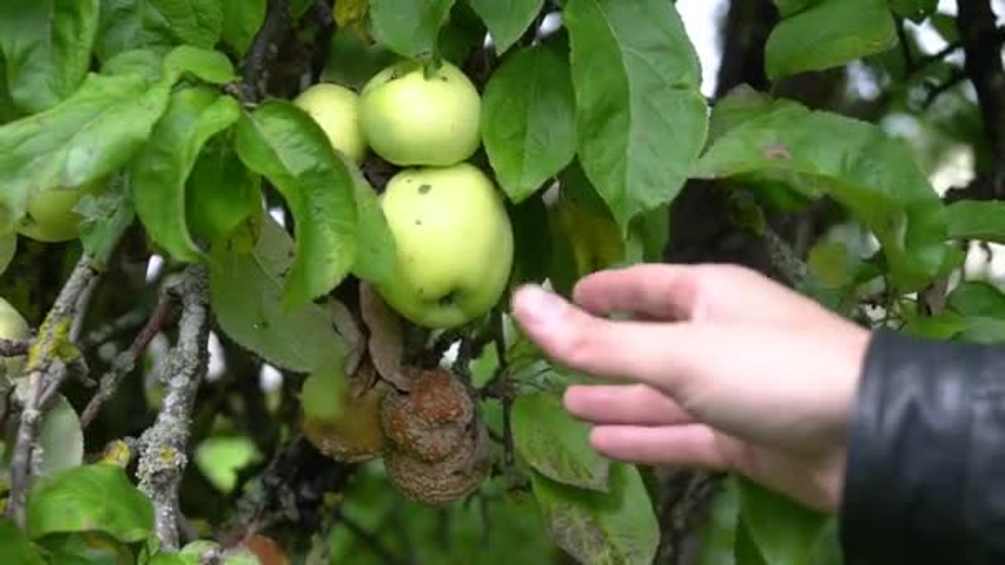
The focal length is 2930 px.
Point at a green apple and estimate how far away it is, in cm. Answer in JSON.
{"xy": [447, 245], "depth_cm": 133.1}
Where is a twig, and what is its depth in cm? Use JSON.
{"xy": [177, 407], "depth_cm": 133.2}
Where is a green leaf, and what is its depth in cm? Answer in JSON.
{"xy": [845, 180], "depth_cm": 132.4}
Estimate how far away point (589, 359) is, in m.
1.18
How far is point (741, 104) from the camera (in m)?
1.46
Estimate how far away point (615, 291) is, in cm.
125.9
